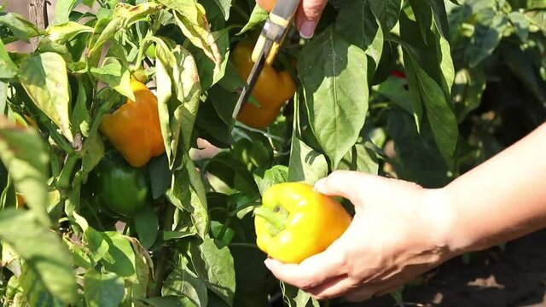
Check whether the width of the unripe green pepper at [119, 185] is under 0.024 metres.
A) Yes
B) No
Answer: B) No
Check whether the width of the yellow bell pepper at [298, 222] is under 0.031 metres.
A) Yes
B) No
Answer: B) No
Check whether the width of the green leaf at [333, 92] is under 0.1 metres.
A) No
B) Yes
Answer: B) Yes
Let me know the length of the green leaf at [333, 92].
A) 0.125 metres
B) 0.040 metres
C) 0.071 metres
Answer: A) 0.125 metres
